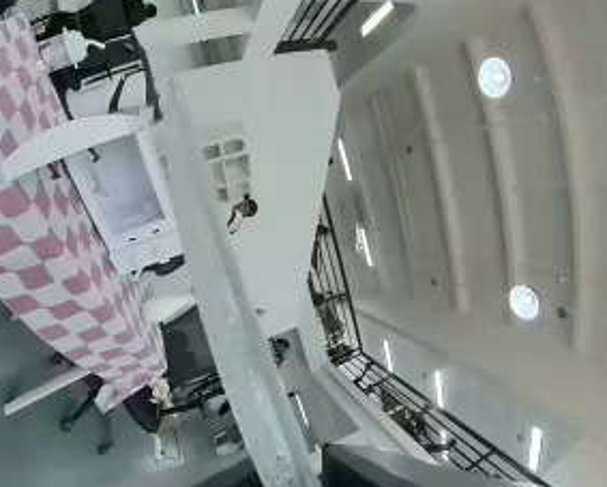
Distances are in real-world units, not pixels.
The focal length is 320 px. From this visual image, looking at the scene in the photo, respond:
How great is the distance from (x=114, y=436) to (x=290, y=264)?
324.9 cm

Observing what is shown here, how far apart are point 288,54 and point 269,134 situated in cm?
133.5

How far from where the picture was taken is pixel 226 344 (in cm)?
8.7

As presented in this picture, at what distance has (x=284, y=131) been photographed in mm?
4343

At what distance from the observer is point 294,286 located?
487.8cm

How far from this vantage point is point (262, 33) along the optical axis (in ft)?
12.37

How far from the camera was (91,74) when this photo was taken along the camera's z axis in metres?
2.58

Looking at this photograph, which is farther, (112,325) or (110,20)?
(110,20)

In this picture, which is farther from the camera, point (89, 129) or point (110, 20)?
point (110, 20)

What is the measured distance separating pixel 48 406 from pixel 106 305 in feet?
4.03

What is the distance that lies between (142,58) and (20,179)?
2.88m

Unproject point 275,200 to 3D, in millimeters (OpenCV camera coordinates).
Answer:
(-376, -585, 4412)

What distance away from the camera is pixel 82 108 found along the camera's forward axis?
2604 mm

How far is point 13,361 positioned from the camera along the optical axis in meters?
1.22

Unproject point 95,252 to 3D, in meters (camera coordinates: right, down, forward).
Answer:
(-0.618, 0.009, 0.877)

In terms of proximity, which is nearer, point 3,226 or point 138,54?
point 3,226

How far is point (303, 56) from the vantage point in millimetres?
4572

